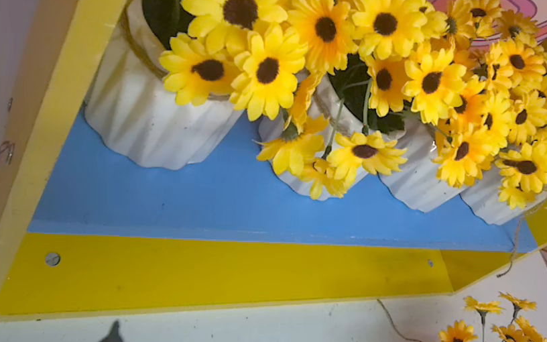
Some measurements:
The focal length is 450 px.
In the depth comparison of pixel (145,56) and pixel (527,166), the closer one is pixel (145,56).
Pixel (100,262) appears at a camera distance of 391 mm.
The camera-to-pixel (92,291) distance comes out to 380 mm.
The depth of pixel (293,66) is 196 mm.
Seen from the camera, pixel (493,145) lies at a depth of 263 mm.
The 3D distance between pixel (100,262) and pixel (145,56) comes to 204 mm.
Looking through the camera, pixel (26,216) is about 239 mm away.
